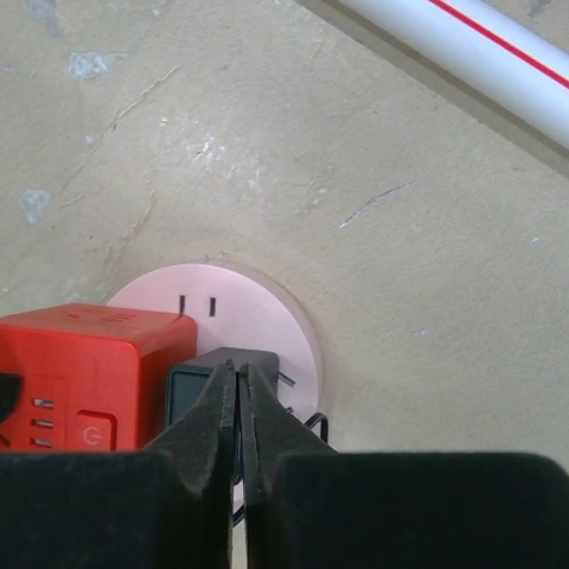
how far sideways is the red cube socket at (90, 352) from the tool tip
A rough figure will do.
4 centimetres left
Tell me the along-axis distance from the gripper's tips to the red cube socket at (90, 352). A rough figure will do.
Approximately 1 centimetre
